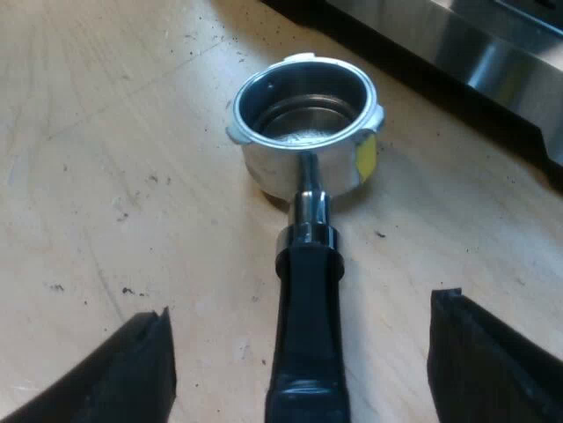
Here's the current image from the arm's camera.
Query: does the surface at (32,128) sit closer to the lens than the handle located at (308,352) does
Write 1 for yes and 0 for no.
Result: 0
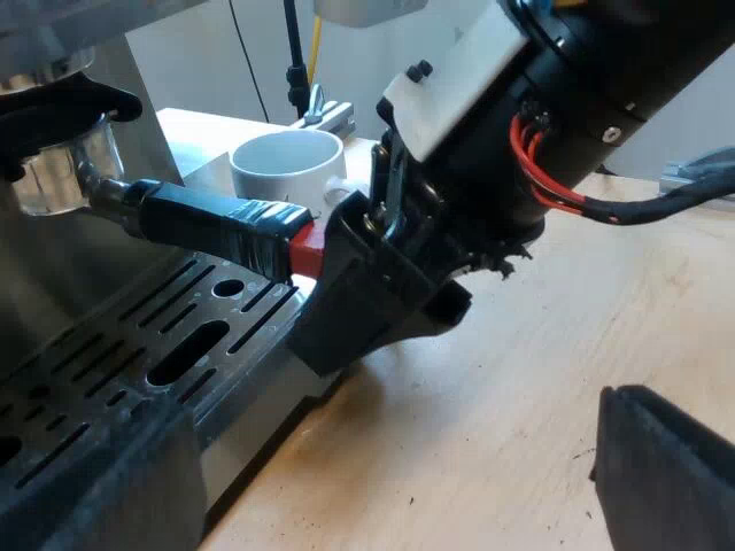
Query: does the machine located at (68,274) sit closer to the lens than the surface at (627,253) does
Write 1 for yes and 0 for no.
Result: 1
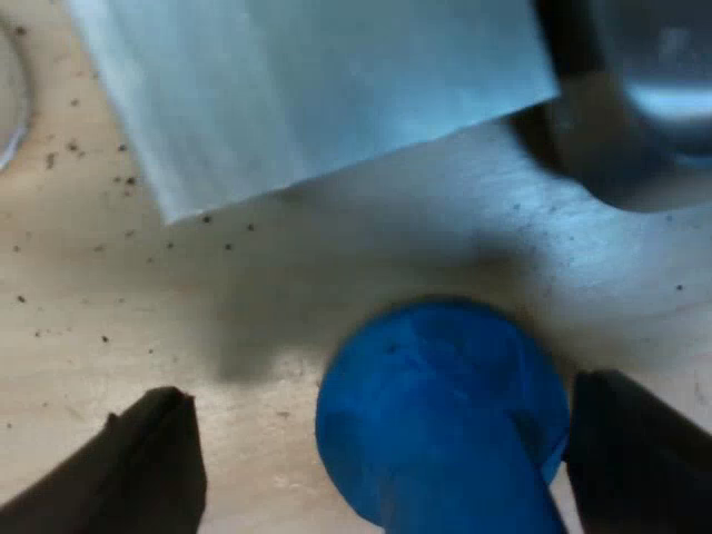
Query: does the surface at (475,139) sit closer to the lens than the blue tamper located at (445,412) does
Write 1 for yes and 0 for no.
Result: 0
